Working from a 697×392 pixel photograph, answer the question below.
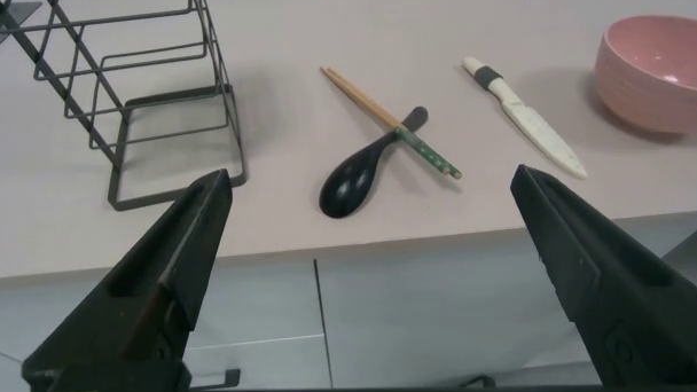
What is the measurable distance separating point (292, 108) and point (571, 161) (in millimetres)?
287

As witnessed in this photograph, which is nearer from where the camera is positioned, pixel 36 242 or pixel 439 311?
pixel 36 242

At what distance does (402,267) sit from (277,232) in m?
0.13

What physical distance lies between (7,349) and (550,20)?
852 mm

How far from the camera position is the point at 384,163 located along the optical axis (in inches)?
14.07

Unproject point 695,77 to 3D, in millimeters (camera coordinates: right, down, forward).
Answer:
(373, -128, 404)

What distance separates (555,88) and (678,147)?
13.7 cm

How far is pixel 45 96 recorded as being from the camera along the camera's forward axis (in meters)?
0.44

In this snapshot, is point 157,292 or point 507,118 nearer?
point 157,292

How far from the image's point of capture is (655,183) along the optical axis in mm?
346

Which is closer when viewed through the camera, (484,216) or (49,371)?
(49,371)

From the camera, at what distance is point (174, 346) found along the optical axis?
0.09m

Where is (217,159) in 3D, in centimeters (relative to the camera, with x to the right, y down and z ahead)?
(-12.5, -3.4, 35.8)

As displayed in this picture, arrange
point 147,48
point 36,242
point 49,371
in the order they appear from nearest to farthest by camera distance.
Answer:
point 49,371
point 36,242
point 147,48

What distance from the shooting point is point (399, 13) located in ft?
1.95

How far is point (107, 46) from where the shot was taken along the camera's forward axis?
20.29 inches

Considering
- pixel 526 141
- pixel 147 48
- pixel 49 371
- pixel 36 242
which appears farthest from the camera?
pixel 147 48

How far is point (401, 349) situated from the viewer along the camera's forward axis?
0.58 m

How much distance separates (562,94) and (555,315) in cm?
31.6

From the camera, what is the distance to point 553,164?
0.36 meters

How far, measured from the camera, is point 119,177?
0.34m

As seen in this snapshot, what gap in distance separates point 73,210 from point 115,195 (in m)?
0.04

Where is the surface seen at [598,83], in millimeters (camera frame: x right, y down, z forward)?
(258, -117, 386)
